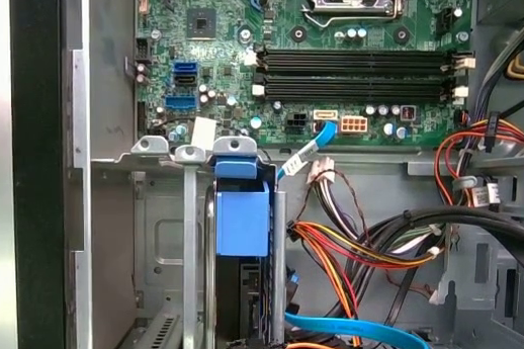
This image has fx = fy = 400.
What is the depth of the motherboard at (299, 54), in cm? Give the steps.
Actual span ≈ 24.0 cm
Edges: (135, 54), (469, 54)
Span in pixels = 469 - 135 = 334 px
Depth = focal length × actual span / span in pixels = 400 × 24.0 / 334 = 28.7 cm
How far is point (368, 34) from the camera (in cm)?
29.3
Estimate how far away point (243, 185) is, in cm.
16.5
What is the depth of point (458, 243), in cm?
25.9
